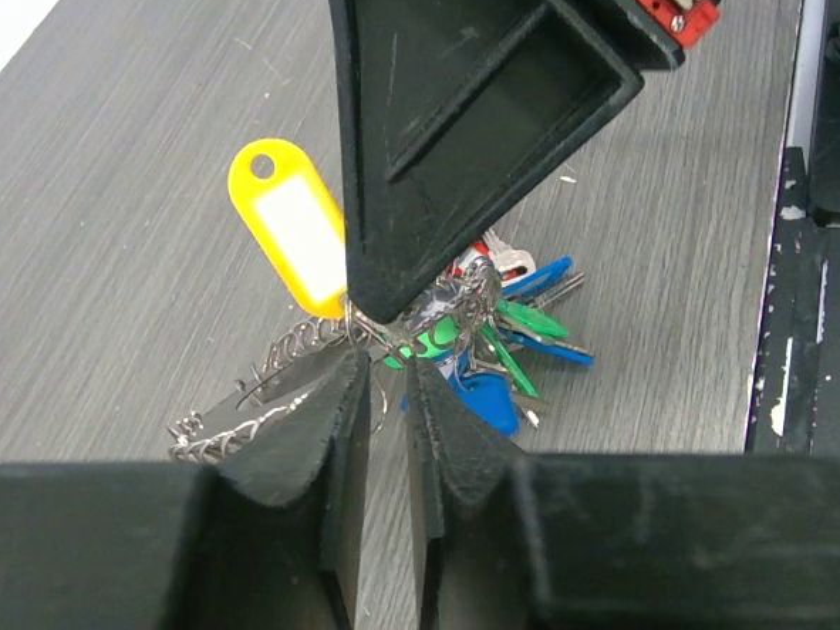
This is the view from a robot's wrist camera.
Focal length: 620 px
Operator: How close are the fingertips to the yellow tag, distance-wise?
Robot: roughly 4.2 cm
